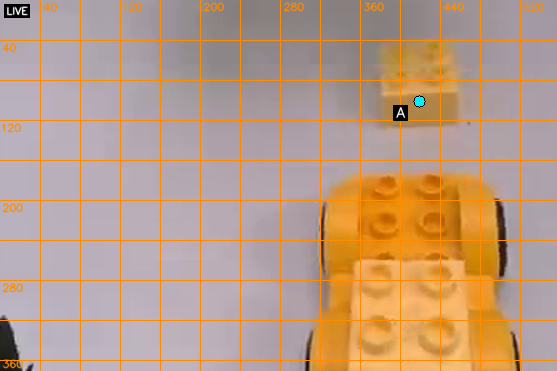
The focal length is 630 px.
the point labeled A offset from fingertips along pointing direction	17.1 cm
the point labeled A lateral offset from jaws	right: 4.0 cm
